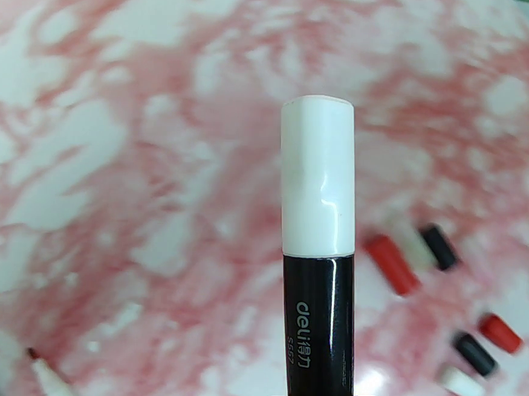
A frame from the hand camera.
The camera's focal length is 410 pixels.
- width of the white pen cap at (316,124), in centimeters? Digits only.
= 1.4
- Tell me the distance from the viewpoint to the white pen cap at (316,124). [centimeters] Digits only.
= 7.7
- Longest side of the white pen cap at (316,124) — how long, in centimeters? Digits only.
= 3.1
